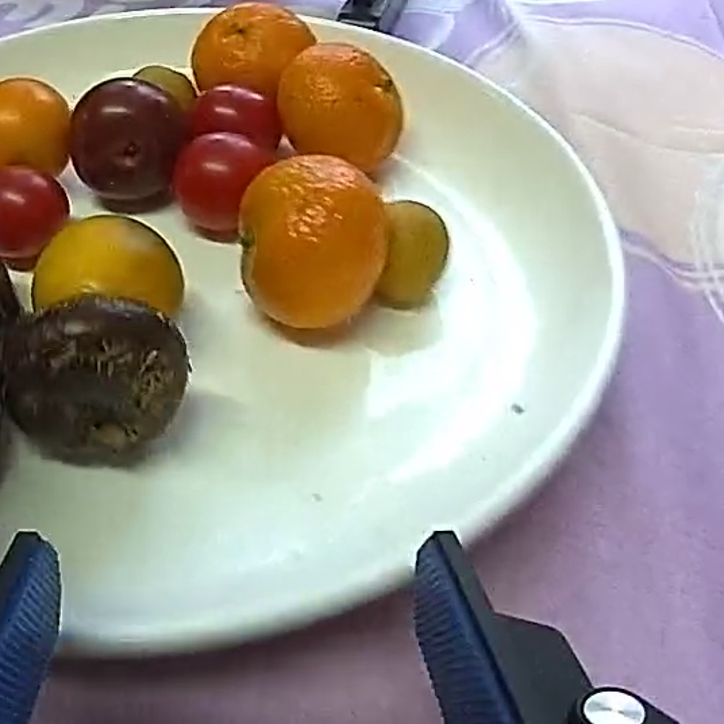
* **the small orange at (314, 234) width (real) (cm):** 3.7
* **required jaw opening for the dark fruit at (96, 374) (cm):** 4.2
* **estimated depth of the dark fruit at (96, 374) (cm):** 17.5
